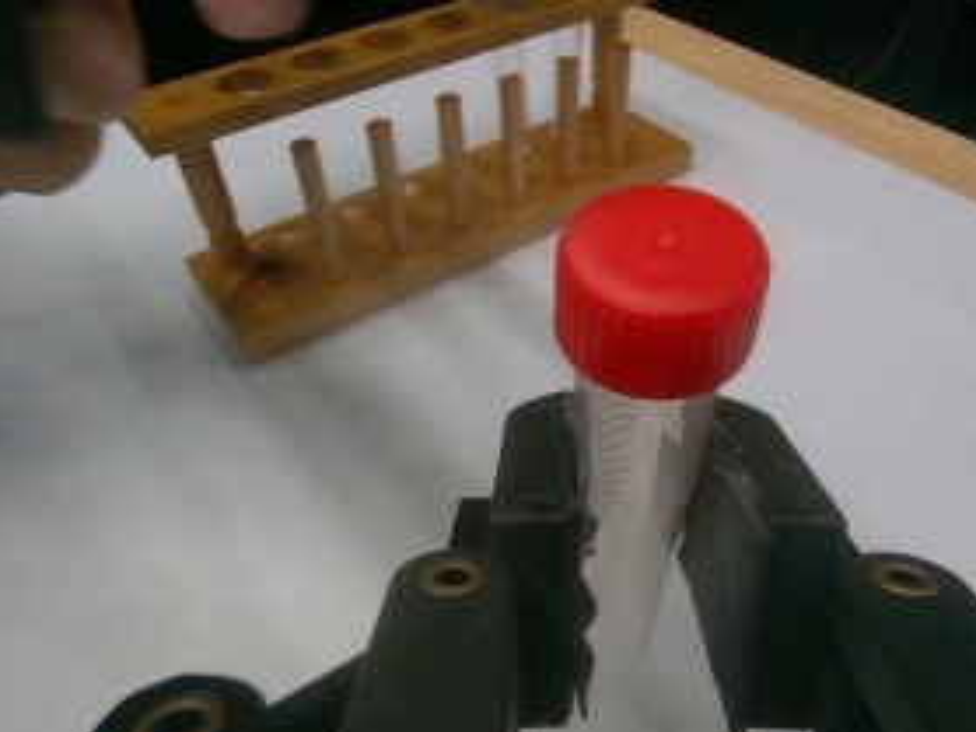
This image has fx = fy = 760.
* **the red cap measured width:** 1.6 cm.
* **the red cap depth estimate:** 5.9 cm.
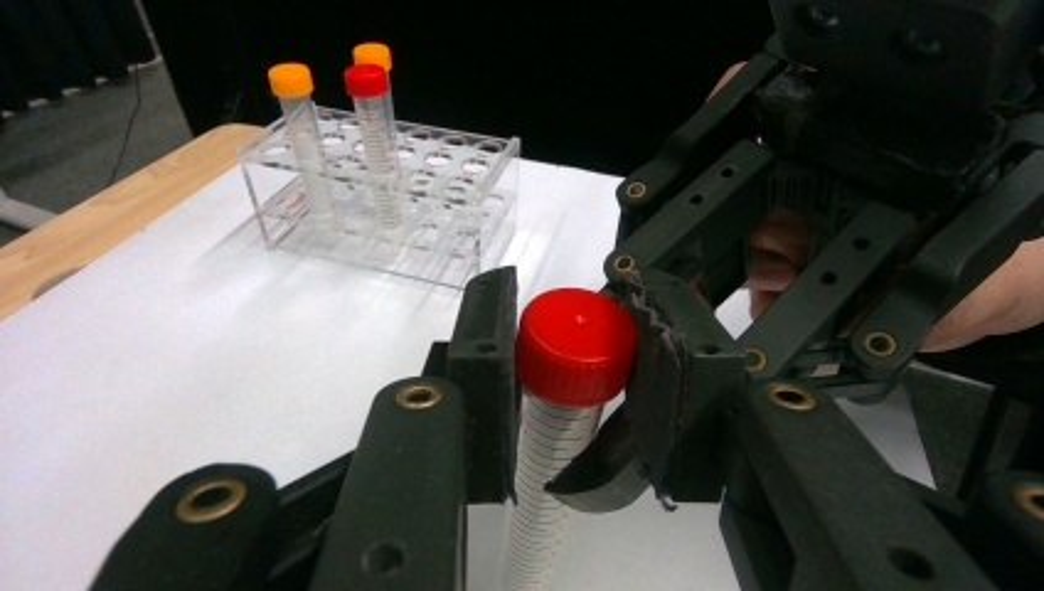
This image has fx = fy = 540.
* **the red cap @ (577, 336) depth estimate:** 9.4 cm.
